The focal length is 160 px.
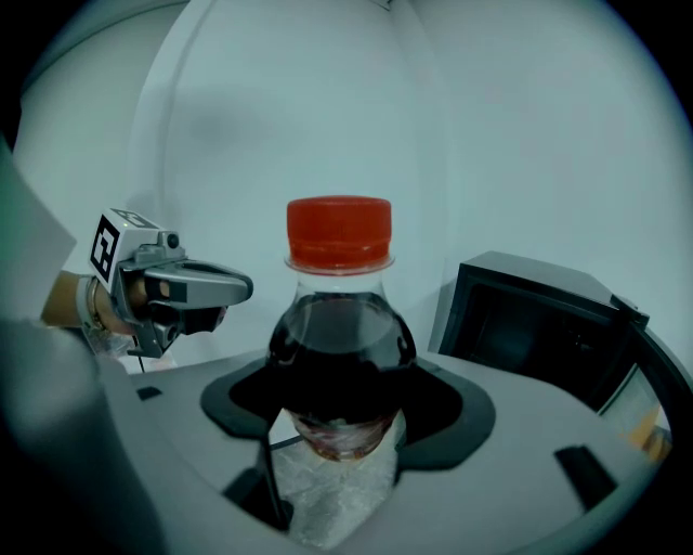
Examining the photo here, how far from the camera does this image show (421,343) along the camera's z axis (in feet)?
2.528

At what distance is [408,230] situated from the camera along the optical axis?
0.676 metres

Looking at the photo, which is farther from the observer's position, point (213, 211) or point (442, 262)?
point (442, 262)

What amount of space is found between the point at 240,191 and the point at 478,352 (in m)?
0.943

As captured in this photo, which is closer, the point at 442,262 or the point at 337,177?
the point at 337,177

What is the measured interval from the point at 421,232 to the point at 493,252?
30.8 centimetres

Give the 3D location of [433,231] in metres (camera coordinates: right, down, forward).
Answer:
(0.366, -0.186, 0.636)

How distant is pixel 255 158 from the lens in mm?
349

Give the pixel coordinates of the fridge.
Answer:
[541,325]

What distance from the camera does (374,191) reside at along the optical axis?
556mm

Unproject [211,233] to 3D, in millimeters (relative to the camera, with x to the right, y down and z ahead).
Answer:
(-350, -107, 345)

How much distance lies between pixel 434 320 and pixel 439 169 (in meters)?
0.660

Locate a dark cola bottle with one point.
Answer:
[341,336]

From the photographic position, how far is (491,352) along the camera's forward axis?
454 millimetres

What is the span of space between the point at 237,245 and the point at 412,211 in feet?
2.183

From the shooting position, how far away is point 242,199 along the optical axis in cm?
36.5

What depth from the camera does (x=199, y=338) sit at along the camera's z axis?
372 mm

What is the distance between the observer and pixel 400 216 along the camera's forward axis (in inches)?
25.31
